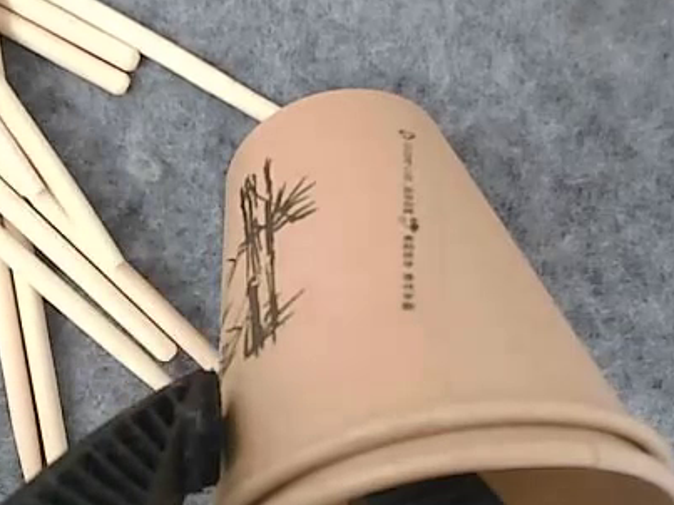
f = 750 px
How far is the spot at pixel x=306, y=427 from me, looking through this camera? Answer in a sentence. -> It's 0.102 metres away.
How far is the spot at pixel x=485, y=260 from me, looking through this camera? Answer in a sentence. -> It's 0.128 metres away.
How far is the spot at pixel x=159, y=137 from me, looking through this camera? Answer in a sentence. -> It's 0.183 metres away.
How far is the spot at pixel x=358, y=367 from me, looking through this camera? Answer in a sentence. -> It's 0.107 metres away.
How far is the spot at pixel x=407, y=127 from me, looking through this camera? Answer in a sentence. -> It's 0.158 metres away.
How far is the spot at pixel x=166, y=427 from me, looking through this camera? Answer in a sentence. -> It's 0.111 metres away.
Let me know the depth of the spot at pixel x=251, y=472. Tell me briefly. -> 0.105 metres, roughly.
